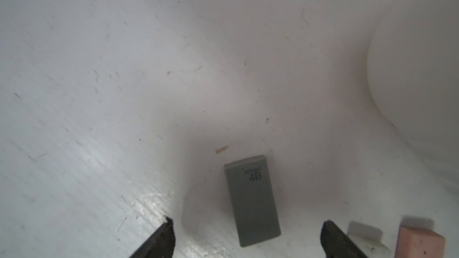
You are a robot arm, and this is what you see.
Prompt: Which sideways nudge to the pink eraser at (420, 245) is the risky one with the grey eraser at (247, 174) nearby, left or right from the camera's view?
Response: Left.

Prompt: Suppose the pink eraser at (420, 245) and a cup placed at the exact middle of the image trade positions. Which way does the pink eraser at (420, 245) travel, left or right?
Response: Left.

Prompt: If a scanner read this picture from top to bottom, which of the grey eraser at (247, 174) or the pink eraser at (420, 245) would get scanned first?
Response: The grey eraser.

